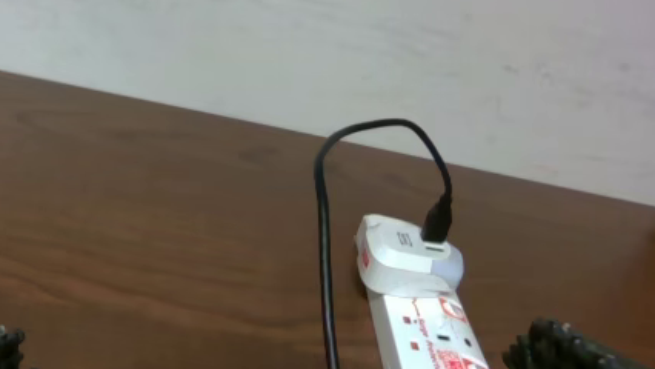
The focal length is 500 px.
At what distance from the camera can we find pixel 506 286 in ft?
1.49

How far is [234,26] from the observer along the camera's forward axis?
563mm

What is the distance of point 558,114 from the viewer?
64.7 centimetres

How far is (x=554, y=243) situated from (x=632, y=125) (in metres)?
0.22

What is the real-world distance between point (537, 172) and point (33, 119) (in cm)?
61.1

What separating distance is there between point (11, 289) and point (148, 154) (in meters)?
0.21

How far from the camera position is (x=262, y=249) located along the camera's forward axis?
39.2cm

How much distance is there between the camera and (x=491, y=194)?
24.29 inches

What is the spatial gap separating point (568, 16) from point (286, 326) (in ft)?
1.57

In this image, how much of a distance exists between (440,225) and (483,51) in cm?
30.7

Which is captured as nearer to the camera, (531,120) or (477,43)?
(477,43)

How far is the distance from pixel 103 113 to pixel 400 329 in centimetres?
40.2

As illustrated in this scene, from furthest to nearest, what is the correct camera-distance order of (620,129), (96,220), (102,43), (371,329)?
(620,129) → (102,43) → (96,220) → (371,329)

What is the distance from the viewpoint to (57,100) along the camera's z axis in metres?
0.53

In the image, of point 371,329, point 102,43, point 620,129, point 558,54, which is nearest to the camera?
point 371,329

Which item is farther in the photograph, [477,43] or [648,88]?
[648,88]

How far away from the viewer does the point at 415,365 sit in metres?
0.30

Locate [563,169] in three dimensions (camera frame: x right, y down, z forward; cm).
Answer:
(29.9, -1.8, 68.6)

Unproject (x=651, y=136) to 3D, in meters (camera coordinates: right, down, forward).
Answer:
(0.393, -0.059, 0.669)

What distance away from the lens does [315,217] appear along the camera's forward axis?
0.45m

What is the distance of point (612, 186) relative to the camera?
2.310ft

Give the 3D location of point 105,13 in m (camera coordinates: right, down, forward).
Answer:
(-0.254, -0.196, 0.541)
